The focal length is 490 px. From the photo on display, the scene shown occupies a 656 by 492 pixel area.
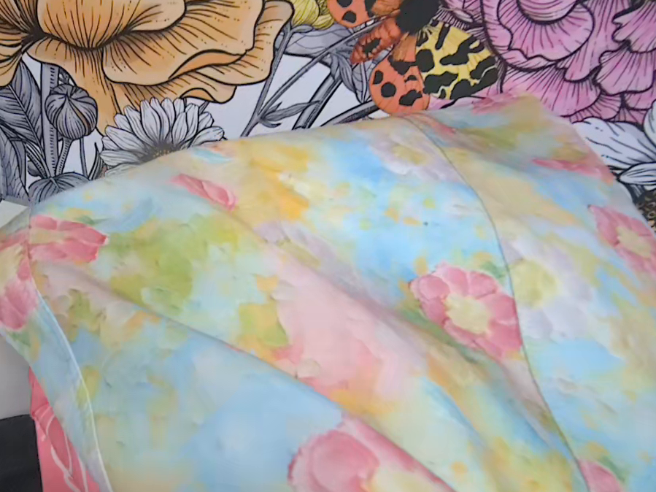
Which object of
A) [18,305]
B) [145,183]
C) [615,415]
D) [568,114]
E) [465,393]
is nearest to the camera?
[18,305]

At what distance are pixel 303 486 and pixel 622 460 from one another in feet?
0.481

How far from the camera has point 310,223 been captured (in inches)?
9.34

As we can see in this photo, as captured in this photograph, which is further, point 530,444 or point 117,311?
point 530,444

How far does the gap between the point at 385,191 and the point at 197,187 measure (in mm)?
98

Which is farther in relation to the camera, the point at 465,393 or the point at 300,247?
the point at 300,247

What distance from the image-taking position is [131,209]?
201mm

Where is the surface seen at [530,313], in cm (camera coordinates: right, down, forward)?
(8.6, 3.0, 25.7)

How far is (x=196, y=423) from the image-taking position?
134 mm

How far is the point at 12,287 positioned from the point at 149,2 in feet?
1.033

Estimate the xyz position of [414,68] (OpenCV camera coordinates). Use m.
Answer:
(0.059, -0.129, 0.443)

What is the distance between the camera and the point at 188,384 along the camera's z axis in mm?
140

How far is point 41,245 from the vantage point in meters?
0.169

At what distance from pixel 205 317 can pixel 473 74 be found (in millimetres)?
350

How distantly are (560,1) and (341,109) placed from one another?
6.17 inches

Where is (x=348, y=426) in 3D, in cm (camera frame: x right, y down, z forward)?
(0.5, 4.7, 14.1)

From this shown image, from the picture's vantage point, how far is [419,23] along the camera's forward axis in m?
0.427

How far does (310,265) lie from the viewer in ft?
0.693

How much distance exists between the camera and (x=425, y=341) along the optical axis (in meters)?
0.199

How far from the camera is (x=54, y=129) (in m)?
0.440

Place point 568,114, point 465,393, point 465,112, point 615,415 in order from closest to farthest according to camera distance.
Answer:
point 465,393, point 615,415, point 465,112, point 568,114

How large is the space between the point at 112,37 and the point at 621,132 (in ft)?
1.367

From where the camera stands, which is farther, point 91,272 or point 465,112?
point 465,112
